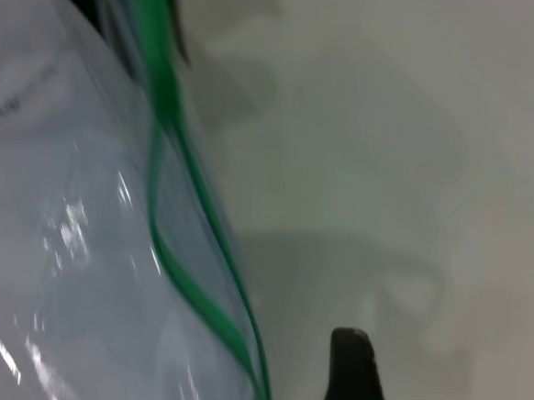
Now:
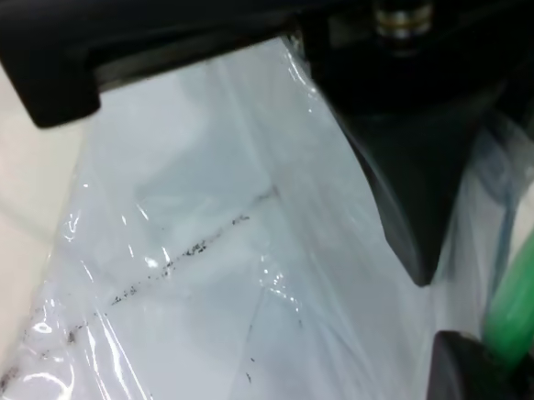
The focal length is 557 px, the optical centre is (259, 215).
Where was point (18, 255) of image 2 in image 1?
out of view
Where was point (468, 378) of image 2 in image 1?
on the gripper
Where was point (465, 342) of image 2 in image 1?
on the gripper
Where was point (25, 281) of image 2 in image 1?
out of view
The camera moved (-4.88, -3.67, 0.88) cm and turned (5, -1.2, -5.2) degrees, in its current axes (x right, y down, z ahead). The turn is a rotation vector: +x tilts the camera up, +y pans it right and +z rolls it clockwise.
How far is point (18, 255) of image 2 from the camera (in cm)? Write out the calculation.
In image 1: out of view, so can't triangulate
Depth ≈ 28.3 cm
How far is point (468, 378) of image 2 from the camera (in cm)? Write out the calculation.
In image 1: it moves with the camera, so can't triangulate
Depth ≈ 10.3 cm
